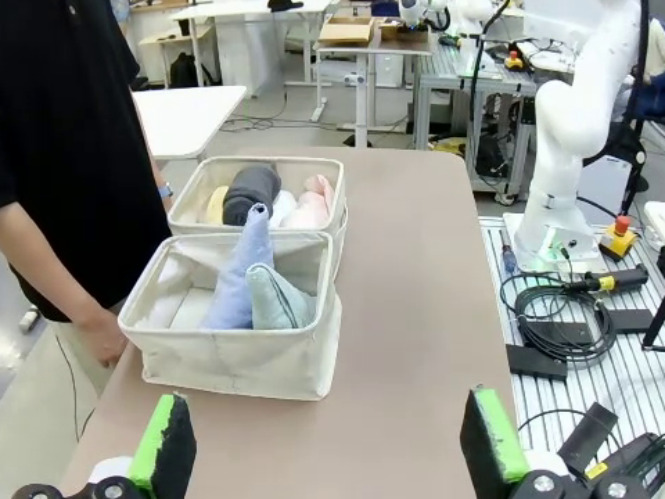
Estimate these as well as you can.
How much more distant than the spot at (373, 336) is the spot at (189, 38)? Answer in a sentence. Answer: The camera's distance to the spot at (189, 38) is greater than its distance to the spot at (373, 336) by 310.5 centimetres.
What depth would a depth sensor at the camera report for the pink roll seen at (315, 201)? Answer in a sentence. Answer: Looking through the camera, the pink roll seen at (315, 201) is about 91.5 centimetres away.
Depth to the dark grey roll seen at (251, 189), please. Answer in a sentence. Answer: From the viewpoint of this photo, the dark grey roll seen at (251, 189) is 82.0 centimetres away.
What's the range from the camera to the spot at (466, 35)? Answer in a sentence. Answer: The spot at (466, 35) is at a depth of 265.8 centimetres.
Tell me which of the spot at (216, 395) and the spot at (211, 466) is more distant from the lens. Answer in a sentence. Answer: Seen from the camera, of the spot at (216, 395) and the spot at (211, 466) the further one is the spot at (216, 395).
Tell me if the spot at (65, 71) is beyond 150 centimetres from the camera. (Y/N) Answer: N
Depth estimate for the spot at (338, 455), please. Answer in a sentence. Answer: The spot at (338, 455) lies at roughly 60.2 centimetres from the camera.
